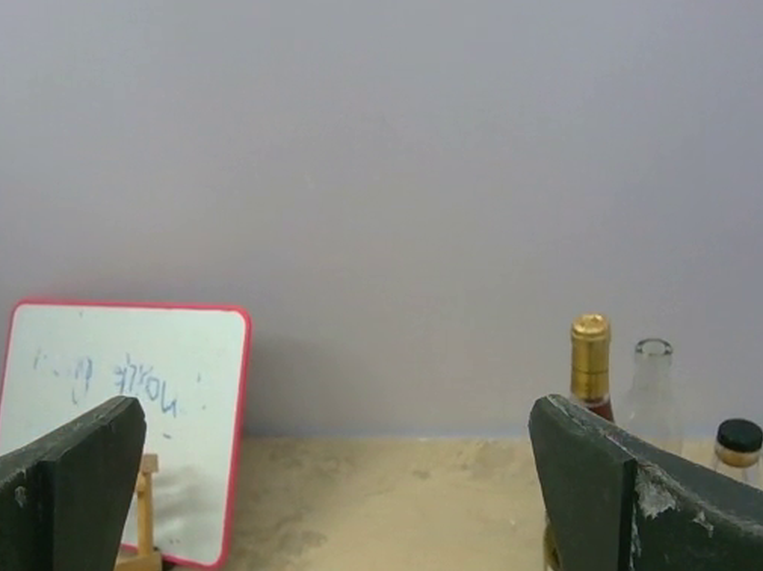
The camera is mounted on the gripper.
In this picture, the black cap at (738, 431) is left of the gripper or right? right
Project the fingertip-to-black cap at (738, 431) vector onto the approach axis: how long is it (cm)? 15.5
